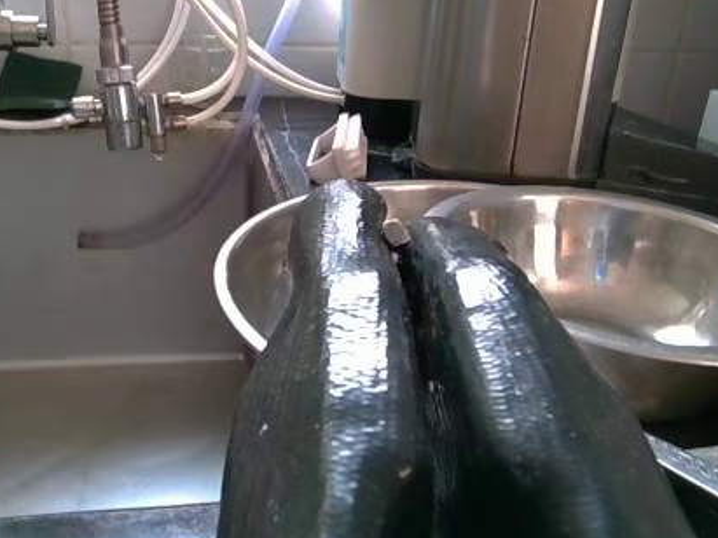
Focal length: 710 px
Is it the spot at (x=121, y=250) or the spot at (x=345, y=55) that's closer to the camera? Out of the spot at (x=121, y=250) and the spot at (x=345, y=55), closest to the camera is the spot at (x=345, y=55).
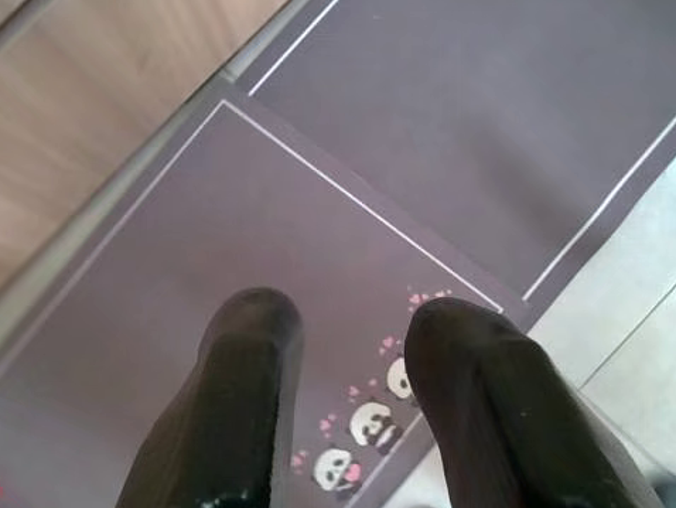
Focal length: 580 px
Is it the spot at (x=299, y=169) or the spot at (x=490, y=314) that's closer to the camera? Out of the spot at (x=299, y=169) and the spot at (x=490, y=314), closest to the camera is the spot at (x=490, y=314).
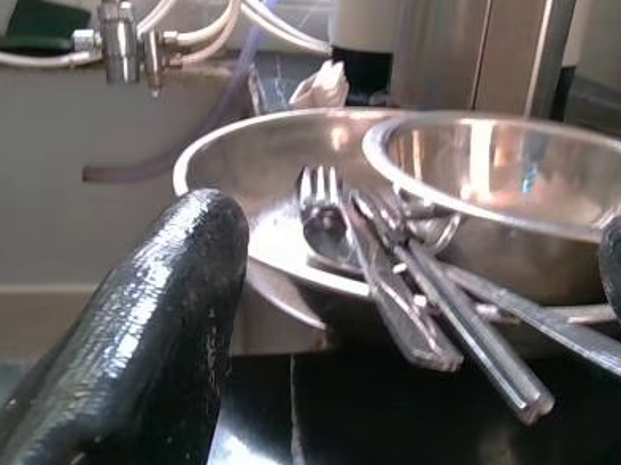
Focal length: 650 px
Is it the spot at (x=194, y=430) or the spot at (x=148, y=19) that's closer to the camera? Out of the spot at (x=194, y=430) and the spot at (x=148, y=19), closest to the camera is the spot at (x=194, y=430).
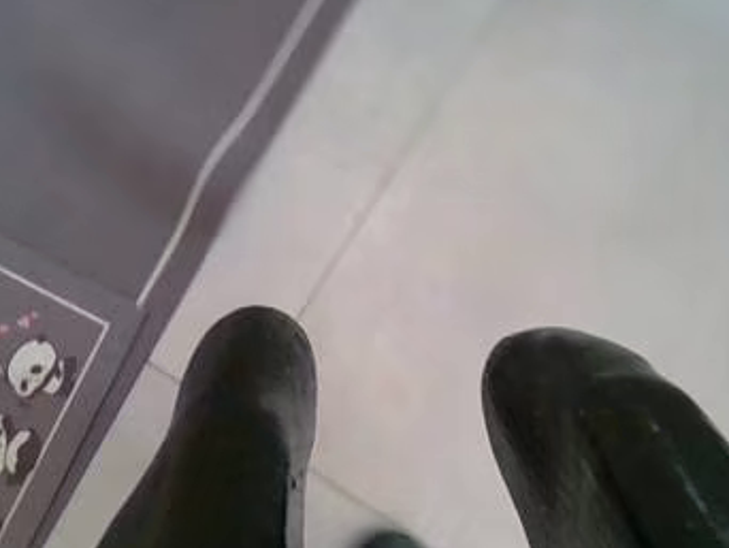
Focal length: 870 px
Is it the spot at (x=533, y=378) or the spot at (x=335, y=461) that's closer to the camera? Out of the spot at (x=533, y=378) and the spot at (x=335, y=461), closest to the camera is the spot at (x=533, y=378).
